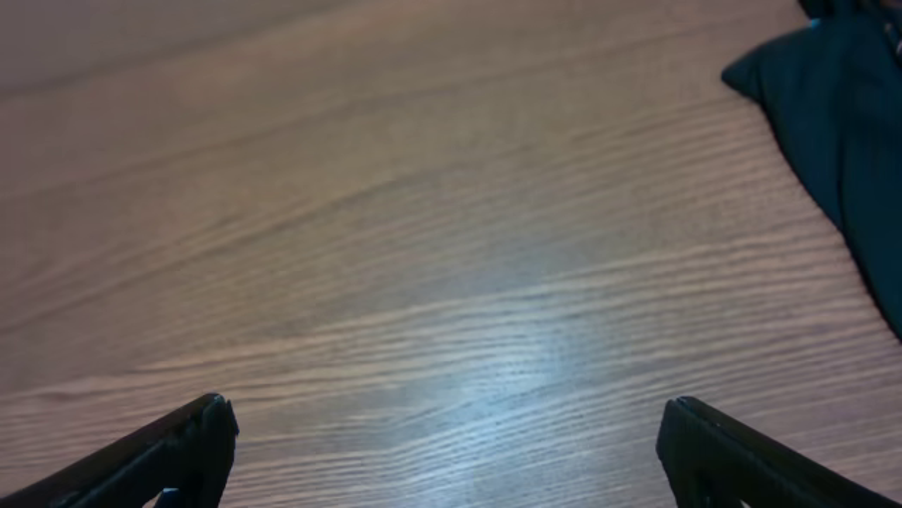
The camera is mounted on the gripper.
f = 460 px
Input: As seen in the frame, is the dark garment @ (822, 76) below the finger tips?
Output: no
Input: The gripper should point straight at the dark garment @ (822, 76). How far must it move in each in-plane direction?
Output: 27.9 cm right, then 5.0 cm up
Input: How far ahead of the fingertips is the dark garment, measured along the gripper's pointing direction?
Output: approximately 29.3 cm
